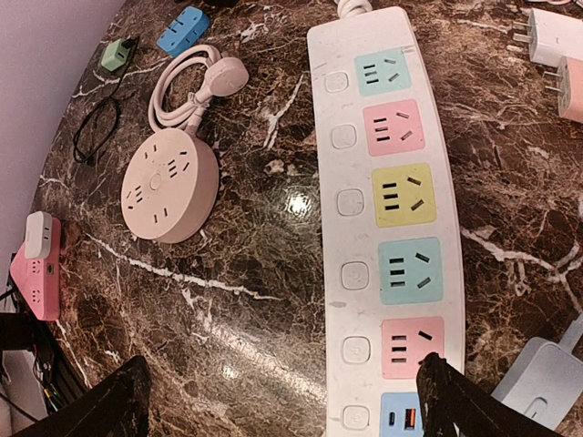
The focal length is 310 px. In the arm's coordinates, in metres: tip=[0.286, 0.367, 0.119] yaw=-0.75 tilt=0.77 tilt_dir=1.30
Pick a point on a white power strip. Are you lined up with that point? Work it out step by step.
White power strip: at (346, 228)
Spot straight below the gripper: (342, 340)
Gap right in the picture: about 0.004 m
Gap up in the picture: about 0.062 m
Picture right, in the arm's axes = (cos(yaw), sin(yaw)) = (cos(-0.75), sin(-0.75)) = (0.732, -0.682)
Picture up, in the arm's axes = (-sin(yaw), cos(yaw)) = (0.682, 0.732)
Move = gap right * picture right + gap up * picture up = 0.004 * (0.732, -0.682) + 0.062 * (0.682, 0.732) = (0.045, 0.043) m
Target = tip + move = (0.286, 0.367) + (0.045, 0.043) = (0.331, 0.410) m
Distance to move = sqrt(0.045^2 + 0.043^2) = 0.062 m
Lined up (within 0.02 m)? 0.062 >= 0.02, so no
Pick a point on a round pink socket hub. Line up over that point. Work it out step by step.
Round pink socket hub: at (170, 185)
Spot straight below the gripper: (342, 340)
Gap right in the picture: about -0.137 m
Gap up in the picture: about 0.110 m
Picture right, in the arm's axes = (cos(yaw), sin(yaw)) = (cos(-0.75), sin(-0.75)) = (0.732, -0.682)
Picture up, in the arm's axes = (-sin(yaw), cos(yaw)) = (0.682, 0.732)
Move = gap right * picture right + gap up * picture up = -0.137 * (0.732, -0.682) + 0.110 * (0.682, 0.732) = (-0.025, 0.174) m
Target = tip + move = (0.286, 0.367) + (-0.025, 0.174) = (0.261, 0.541) m
Distance to move = sqrt((-0.025)^2 + 0.174^2) = 0.176 m
Lined up before moving (within 0.02 m)? 0.176 >= 0.02, so no
